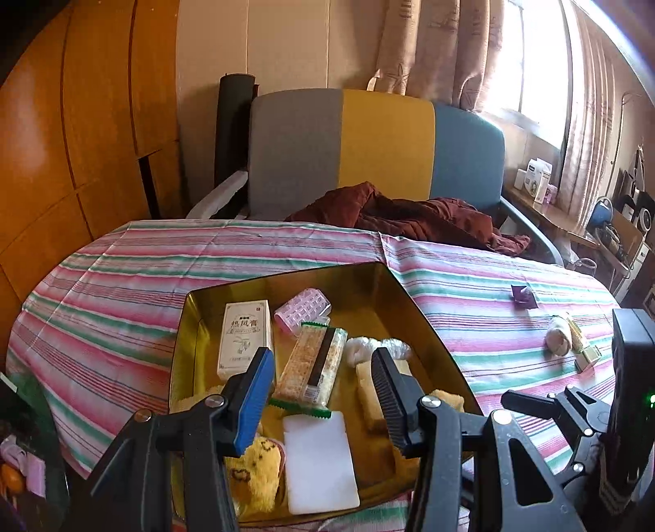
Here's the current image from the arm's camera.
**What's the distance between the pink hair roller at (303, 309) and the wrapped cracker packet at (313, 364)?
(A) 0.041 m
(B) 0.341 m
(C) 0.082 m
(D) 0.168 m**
C

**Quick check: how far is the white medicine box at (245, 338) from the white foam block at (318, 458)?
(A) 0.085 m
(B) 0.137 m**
B

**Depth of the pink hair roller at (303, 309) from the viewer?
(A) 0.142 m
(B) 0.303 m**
B

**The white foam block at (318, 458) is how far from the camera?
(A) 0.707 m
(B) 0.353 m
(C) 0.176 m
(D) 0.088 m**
C

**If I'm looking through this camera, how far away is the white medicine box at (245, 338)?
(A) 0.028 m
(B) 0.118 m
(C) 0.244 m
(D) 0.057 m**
C

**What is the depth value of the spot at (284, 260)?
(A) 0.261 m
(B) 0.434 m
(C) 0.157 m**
B

